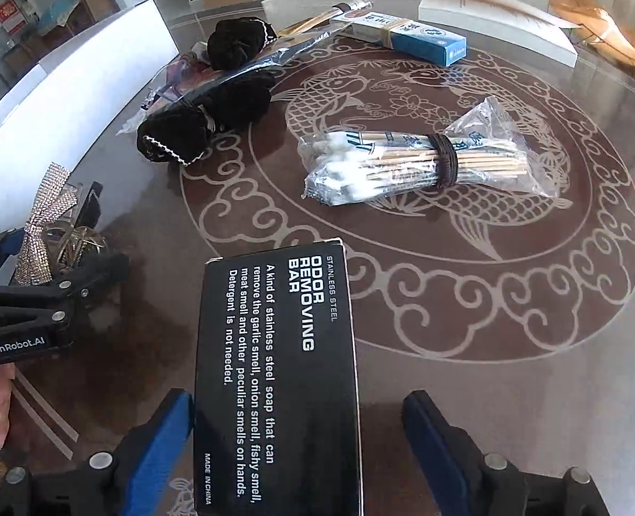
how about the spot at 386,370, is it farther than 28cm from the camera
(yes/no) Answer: no
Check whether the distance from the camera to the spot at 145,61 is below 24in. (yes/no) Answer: yes
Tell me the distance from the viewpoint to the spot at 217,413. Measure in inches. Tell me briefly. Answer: Seen from the camera, the spot at 217,413 lies at a depth of 3.8in.
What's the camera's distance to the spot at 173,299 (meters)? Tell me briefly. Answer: The distance between the lens and the spot at 173,299 is 0.166m.
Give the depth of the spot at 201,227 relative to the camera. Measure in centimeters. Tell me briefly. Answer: From where the picture was taken, the spot at 201,227 is about 18.8cm away.
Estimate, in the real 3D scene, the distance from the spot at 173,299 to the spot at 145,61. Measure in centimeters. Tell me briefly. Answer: The real-world distance between the spot at 173,299 and the spot at 145,61 is approximately 33.8cm.
